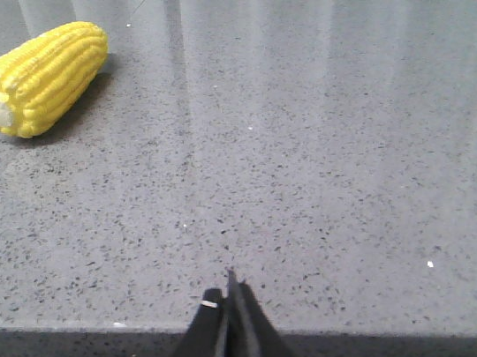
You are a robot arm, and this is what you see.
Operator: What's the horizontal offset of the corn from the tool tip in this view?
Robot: Approximately 124 millimetres left.
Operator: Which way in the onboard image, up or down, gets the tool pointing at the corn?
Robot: Up in the wrist-cam view.
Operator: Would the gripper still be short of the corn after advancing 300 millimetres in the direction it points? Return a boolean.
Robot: false
